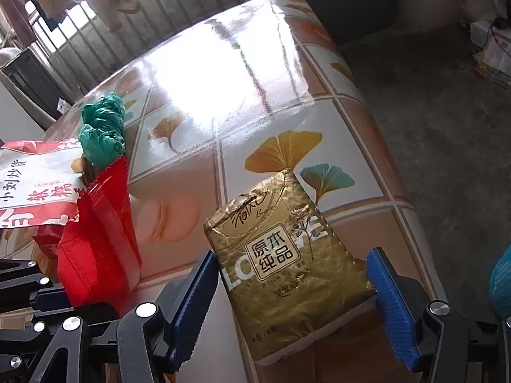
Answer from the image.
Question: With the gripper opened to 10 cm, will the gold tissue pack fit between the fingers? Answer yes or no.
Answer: Yes

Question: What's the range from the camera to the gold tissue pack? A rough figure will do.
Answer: The gold tissue pack lies at roughly 10 cm from the camera.

